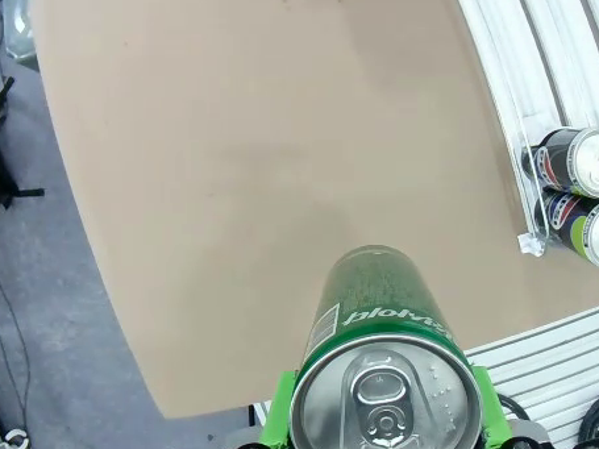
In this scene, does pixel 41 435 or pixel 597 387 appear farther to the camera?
pixel 41 435

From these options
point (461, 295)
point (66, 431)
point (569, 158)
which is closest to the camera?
point (569, 158)

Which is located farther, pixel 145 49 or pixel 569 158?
pixel 145 49

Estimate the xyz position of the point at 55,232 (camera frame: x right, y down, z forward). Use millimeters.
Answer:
(-871, 20, 1555)

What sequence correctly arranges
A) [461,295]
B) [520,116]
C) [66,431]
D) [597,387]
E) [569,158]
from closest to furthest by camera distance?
[569,158] → [520,116] → [461,295] → [597,387] → [66,431]

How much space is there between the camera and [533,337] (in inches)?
24.66

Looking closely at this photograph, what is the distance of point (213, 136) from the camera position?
507mm

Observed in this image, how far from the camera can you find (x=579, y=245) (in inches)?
13.42

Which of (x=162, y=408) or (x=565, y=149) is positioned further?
(x=162, y=408)

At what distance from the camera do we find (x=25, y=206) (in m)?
1.564

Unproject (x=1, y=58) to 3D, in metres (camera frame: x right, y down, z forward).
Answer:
(-1.144, -0.652, 1.511)

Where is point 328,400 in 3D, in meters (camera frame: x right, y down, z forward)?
(0.007, 0.043, 0.111)

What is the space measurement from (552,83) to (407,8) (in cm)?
17.1

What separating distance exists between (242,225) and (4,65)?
158.5 cm

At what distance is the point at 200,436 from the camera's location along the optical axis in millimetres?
1585

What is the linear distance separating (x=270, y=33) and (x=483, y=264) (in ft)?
1.098

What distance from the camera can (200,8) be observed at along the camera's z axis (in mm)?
487

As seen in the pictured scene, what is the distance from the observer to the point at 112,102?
1.699 ft

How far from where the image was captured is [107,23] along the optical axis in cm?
50.5

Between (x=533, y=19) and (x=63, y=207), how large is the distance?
1.544 meters

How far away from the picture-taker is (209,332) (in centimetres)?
54.3

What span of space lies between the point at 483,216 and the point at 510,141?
84 millimetres

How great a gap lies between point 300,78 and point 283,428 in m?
0.425
